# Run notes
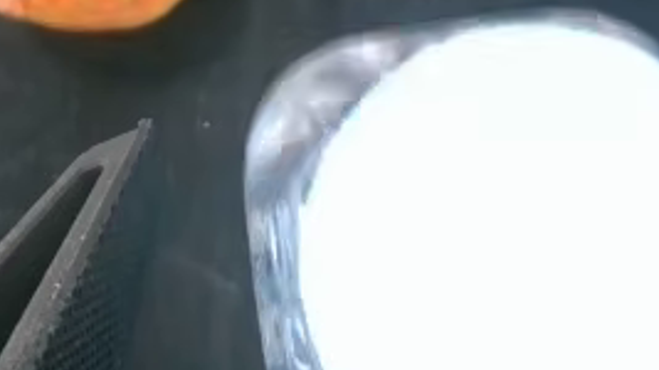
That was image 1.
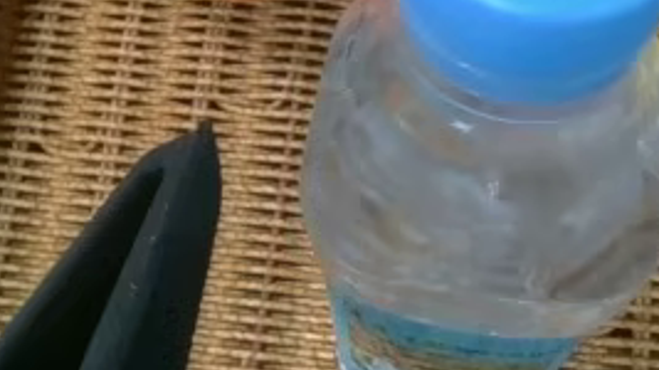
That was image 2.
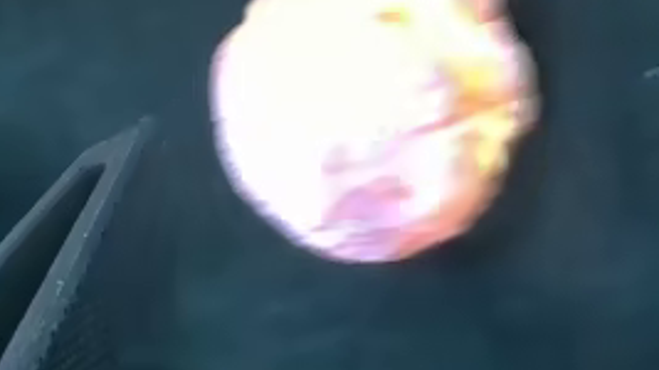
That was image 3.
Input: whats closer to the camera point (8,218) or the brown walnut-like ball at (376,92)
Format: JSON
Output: {"result": "brown walnut-like ball at (376,92)"}
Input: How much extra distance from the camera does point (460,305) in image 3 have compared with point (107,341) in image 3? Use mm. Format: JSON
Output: {"result_mm": 134}
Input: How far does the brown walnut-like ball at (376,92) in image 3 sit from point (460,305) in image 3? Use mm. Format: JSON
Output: {"result_mm": 90}
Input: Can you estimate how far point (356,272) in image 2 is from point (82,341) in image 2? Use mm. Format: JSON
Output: {"result_mm": 48}
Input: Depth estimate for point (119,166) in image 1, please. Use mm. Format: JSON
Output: {"result_mm": 111}
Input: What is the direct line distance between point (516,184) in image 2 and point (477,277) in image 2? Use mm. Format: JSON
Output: {"result_mm": 17}
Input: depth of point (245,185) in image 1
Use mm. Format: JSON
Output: {"result_mm": 226}
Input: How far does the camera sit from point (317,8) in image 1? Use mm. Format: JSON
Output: {"result_mm": 226}
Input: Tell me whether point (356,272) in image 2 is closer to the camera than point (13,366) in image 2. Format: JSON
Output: {"result": false}
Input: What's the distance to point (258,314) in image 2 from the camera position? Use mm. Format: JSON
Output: {"result_mm": 251}
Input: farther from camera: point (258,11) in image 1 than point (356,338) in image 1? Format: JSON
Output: {"result": true}
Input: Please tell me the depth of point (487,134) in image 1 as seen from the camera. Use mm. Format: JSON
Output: {"result_mm": 89}
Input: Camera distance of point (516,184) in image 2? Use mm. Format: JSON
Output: {"result_mm": 107}
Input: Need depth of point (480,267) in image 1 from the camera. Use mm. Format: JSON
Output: {"result_mm": 87}
